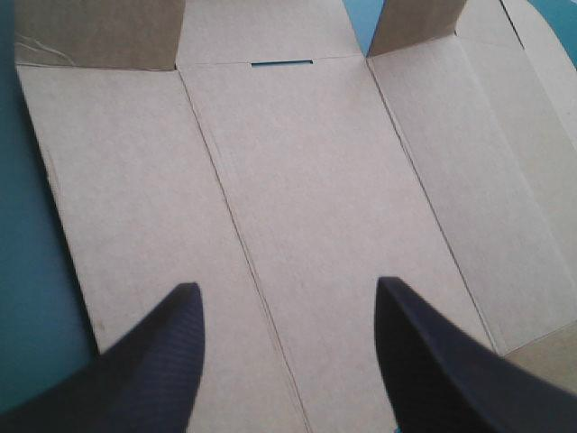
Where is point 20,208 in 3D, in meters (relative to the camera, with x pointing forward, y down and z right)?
(0.240, 0.008, -0.141)

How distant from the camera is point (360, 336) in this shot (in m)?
0.306

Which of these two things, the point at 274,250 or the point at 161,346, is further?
the point at 274,250

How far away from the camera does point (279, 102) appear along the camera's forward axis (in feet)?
1.136

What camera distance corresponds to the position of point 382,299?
0.358 ft

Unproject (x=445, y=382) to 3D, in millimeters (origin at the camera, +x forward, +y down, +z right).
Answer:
(73, 30, 26)

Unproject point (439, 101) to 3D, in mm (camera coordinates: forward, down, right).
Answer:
(428, -89, 148)

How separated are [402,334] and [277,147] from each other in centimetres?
24.5

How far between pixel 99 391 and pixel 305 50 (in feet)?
1.134

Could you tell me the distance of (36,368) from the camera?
0.220 metres

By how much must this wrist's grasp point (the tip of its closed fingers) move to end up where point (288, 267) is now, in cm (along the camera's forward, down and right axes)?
(17.9, 1.8, 0.1)

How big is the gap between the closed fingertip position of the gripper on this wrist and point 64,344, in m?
0.163

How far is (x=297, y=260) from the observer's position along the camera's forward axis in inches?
11.98

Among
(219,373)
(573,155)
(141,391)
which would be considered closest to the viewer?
(141,391)

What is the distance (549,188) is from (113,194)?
419 mm

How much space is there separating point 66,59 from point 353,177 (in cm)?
21.6

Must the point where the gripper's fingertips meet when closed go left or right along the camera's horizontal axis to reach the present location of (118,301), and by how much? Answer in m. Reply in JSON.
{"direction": "left", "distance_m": 0.092}

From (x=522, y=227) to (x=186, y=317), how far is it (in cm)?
39.5

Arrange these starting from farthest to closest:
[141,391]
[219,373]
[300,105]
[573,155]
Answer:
[573,155], [300,105], [219,373], [141,391]

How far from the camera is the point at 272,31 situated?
0.368m

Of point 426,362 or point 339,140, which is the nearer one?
point 426,362

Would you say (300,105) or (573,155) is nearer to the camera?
(300,105)

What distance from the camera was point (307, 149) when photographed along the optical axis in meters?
0.343

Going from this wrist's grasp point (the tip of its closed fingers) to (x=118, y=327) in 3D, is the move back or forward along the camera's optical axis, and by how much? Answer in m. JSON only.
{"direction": "forward", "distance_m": 0.120}

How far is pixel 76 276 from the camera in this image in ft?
0.792

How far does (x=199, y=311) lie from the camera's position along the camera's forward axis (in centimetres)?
11.3

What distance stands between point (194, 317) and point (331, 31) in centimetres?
34.8
